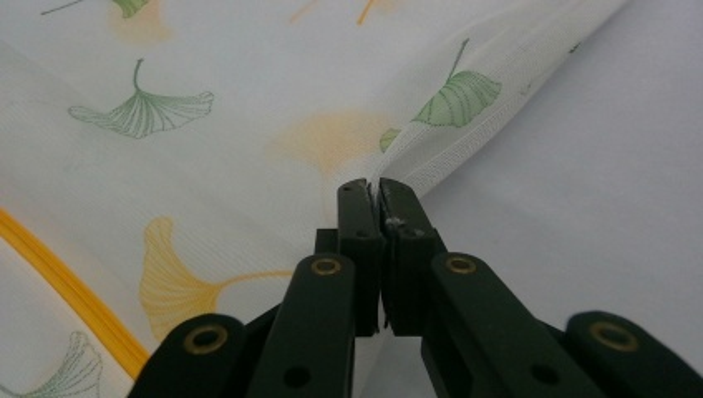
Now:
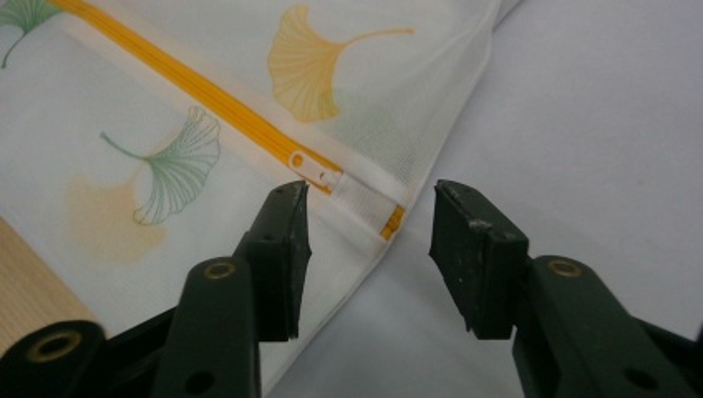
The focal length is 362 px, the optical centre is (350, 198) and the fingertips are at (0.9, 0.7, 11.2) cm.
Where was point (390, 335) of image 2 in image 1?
out of view
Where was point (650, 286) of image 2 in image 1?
out of view
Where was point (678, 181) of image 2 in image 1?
out of view
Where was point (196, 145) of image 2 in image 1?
[75, 388]
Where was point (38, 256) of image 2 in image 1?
out of view
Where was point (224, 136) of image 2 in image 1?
[105, 377]
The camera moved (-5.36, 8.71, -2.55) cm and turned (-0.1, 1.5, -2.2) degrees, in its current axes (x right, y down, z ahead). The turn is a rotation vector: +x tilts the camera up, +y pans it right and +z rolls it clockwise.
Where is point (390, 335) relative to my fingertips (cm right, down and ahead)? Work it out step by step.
Same point in image 1: out of view, so can't triangulate
Estimated depth: about 12.5 cm
Right of the camera = (x - centre x) * depth / focal length = (390 - 350) * 12.5 / 362 = 1.4 cm
Down from the camera = (y - centre y) * depth / focal length = (335 - 198) * 12.5 / 362 = 4.7 cm
Offset = (right, down, depth) - fingertips = (1.4, 4.7, 12.5) - (0.9, 0.7, 11.2) = (0.5, 4.0, 1.3) cm
Between the fingers? no
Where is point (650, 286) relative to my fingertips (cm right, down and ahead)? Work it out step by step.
Same point in image 1: out of view, so can't triangulate
Estimated depth: about 11.8 cm
Right of the camera = (x - centre x) * depth / focal length = (650 - 350) * 11.8 / 362 = 9.8 cm
Down from the camera = (y - centre y) * depth / focal length = (286 - 198) * 11.8 / 362 = 2.9 cm
Offset = (right, down, depth) - fingertips = (9.8, 2.9, 11.8) - (0.9, 0.7, 11.2) = (8.9, 2.2, 0.6) cm
Between the fingers? no
